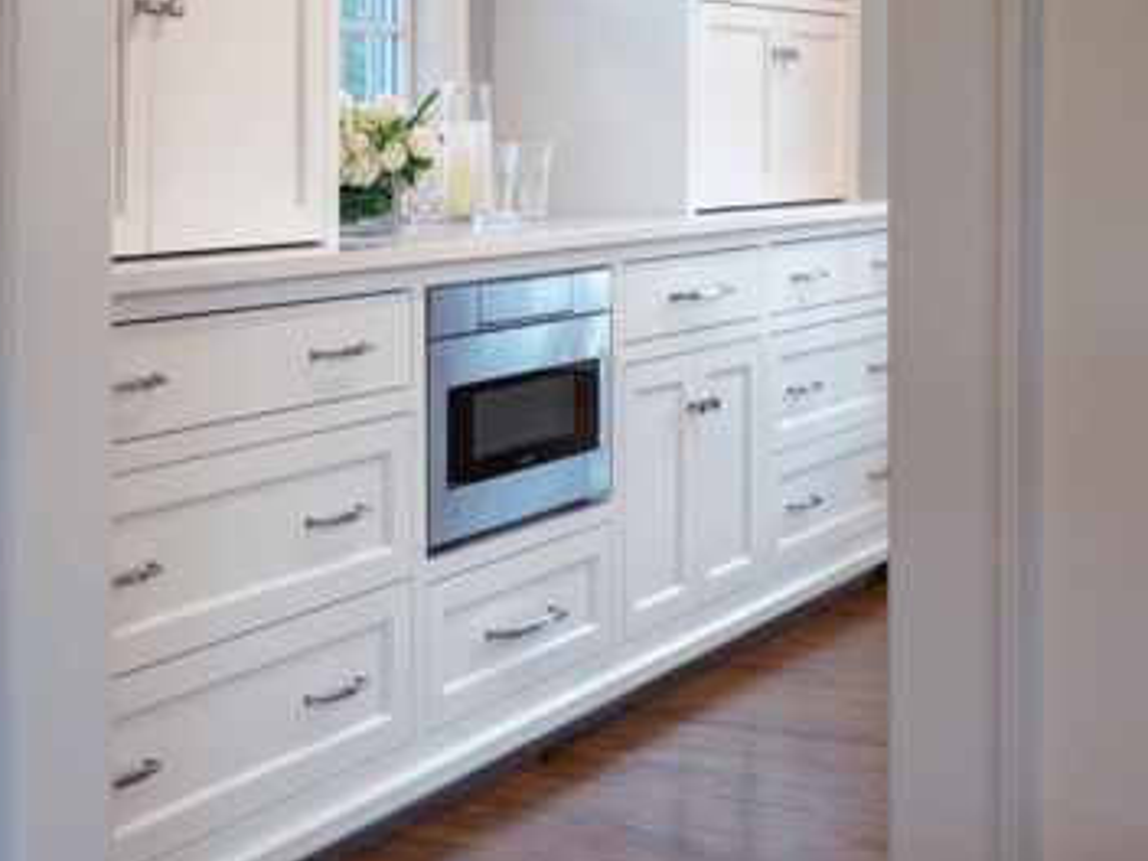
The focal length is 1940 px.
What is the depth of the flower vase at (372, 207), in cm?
366.3
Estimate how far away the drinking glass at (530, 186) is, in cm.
391.6
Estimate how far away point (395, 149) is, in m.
3.61
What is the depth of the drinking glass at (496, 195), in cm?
384.2
